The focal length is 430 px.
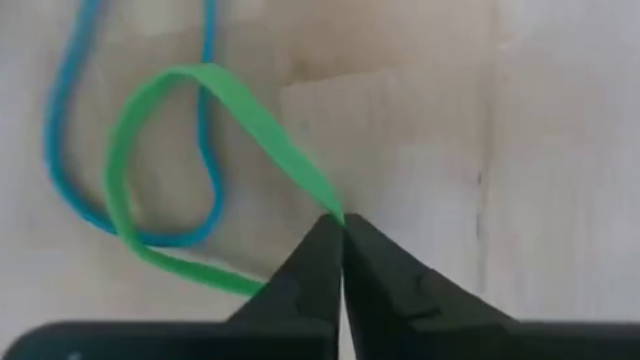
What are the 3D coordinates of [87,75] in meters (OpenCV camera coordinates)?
(-0.050, -0.023, 0.088)

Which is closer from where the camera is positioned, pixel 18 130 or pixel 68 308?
pixel 18 130

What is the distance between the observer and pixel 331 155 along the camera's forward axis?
0.10 m

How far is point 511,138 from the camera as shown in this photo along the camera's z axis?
0.339 ft

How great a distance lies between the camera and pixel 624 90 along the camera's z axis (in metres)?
0.10

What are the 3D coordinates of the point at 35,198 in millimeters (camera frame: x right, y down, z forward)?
(-70, 5, 99)

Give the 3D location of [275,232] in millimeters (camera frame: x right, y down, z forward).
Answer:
(-11, 13, 108)

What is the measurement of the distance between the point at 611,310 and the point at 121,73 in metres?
0.15

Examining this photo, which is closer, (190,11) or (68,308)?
(190,11)

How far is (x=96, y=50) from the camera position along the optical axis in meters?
0.09

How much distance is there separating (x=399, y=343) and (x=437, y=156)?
5.3 cm

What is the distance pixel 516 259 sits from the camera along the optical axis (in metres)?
0.12

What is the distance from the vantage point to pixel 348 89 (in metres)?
0.10

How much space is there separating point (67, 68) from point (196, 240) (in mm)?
50

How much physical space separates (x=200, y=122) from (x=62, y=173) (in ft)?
0.12

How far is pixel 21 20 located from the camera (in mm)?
82

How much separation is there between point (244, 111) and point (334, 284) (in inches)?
1.72

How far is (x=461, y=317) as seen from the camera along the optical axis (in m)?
0.06

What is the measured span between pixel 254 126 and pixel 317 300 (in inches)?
1.79

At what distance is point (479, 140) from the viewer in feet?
0.34
